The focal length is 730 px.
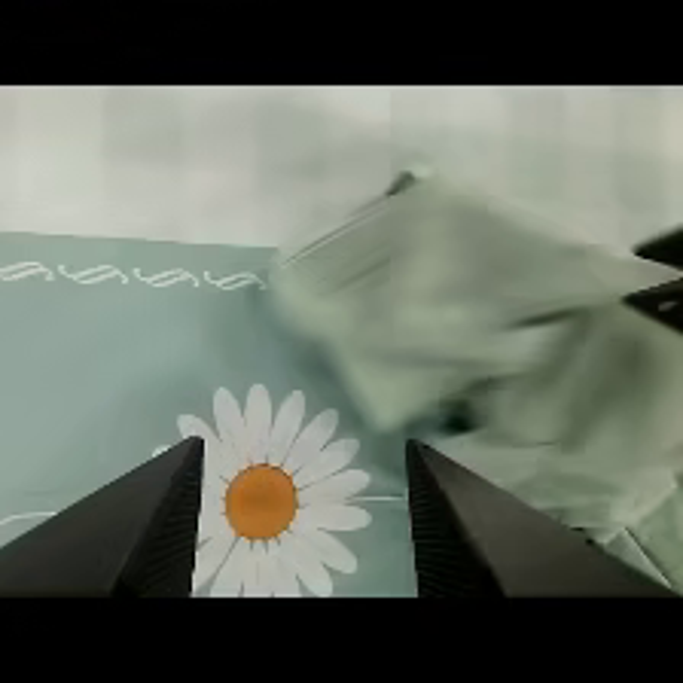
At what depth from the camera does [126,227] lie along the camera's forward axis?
35.8 cm

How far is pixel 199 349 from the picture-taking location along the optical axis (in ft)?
1.194

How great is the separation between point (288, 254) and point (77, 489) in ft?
0.514

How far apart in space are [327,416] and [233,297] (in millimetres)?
79

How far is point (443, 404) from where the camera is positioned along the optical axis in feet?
1.333

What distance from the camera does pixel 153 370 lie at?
0.355 m

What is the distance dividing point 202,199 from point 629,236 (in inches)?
10.76

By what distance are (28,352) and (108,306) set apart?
0.042 metres

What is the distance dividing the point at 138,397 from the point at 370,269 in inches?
5.57

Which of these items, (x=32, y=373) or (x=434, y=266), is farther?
(x=434, y=266)

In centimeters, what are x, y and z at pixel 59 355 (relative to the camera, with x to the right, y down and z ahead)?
(-12.1, 0.1, 34.2)

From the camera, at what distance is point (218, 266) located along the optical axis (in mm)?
372

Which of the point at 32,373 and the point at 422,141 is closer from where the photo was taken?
the point at 32,373

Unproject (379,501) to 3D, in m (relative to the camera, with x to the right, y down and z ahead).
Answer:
(0.033, 0.079, 0.389)

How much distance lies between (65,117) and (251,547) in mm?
229

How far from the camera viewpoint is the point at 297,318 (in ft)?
1.259

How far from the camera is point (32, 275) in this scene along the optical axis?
0.341m

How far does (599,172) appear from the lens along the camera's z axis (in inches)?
18.19

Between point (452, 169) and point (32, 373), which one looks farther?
point (452, 169)

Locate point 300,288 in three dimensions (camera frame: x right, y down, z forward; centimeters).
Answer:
(-0.9, -3.4, 38.6)

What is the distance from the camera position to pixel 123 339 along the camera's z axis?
352 millimetres
